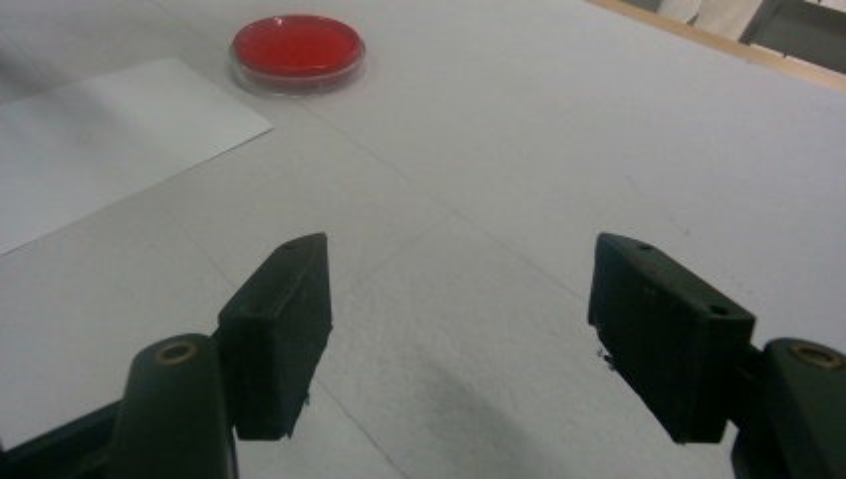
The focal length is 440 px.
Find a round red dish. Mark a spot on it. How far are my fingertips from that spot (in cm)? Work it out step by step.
Where the fingertips would meet: pixel (456, 264), depth ≈ 11.2 cm
Round red dish: pixel (298, 52), depth ≈ 25.5 cm
Ahead = object depth - fingertip depth = 25.5 - 11.2 = 14.3 cm
Right of the fingertips ≈ -8.2 cm
Down from the fingertips ≈ -11.6 cm
Total distance = √(ahead² + right² + down²) = √(14.3² + (-8.2)² + (-11.6)²) = 20.2 cm
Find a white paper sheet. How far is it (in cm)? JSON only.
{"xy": [100, 136], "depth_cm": 21.1}
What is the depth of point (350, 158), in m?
0.215
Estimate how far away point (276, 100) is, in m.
0.244
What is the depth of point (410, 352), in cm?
14.8
